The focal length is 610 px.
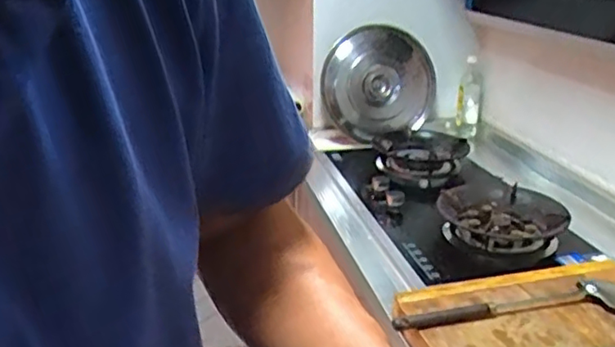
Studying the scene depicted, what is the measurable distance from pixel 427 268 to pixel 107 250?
0.86 m

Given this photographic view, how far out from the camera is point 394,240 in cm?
116.4

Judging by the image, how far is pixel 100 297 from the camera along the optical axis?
254 mm

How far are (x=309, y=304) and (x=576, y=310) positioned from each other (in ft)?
2.13

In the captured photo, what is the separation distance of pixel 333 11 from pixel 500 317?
105.3cm

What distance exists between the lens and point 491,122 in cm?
175.4

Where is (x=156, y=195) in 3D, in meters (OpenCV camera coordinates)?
(-0.068, 0.010, 0.272)

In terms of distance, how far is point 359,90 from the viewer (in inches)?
64.77

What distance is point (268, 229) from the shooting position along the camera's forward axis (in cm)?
43.3

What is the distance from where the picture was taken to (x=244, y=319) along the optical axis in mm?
408

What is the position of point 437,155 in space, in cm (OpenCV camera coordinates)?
(33.1, -4.7, 155.5)

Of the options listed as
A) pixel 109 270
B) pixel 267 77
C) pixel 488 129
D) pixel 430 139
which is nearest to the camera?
pixel 109 270

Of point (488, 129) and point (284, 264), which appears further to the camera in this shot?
point (488, 129)

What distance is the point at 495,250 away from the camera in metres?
1.12

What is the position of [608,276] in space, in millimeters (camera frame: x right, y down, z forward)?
(502, 171, 1014)

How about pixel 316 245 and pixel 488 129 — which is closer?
pixel 316 245

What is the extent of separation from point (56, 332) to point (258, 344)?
178 millimetres

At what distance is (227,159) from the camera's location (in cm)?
38.1

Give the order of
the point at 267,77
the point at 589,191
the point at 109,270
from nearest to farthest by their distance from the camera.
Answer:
1. the point at 109,270
2. the point at 267,77
3. the point at 589,191

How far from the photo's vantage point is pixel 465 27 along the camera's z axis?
1.66m

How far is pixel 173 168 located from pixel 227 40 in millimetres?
106

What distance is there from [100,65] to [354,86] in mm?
1441

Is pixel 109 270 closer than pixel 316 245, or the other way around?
pixel 109 270
